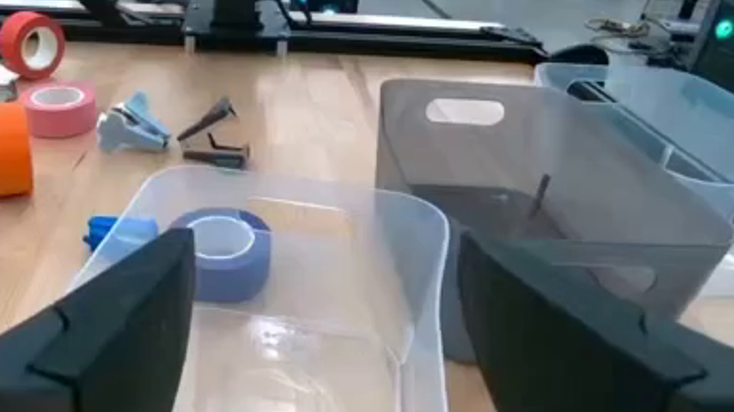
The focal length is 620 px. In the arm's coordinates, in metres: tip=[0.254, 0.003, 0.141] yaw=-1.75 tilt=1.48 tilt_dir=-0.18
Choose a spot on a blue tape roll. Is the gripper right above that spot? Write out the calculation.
Blue tape roll: pixel (232, 247)
Where the gripper would land: below the image
Offset right in the image ≈ -0.029 m
Offset up in the image ≈ 0.199 m
Image right, in the arm's axes = (cos(yaw), sin(yaw)) = (cos(-1.75), sin(-1.75)) = (-0.178, -0.984)
Image up, in the arm's axes = (-sin(yaw), cos(yaw)) = (0.984, -0.178)
Move = offset right * image right + offset up * image up = -0.029 * (-0.178, -0.984) + 0.199 * (0.984, -0.178) = (0.201, -0.007) m
Goal = tip + move = (0.254, 0.003) + (0.201, -0.007) = (0.455, -0.004) m
Length of the move = sqrt(0.201^2 + (-0.007)^2) = 0.201 m
Lined up (within 0.02 m)? 0.201 >= 0.02, so no
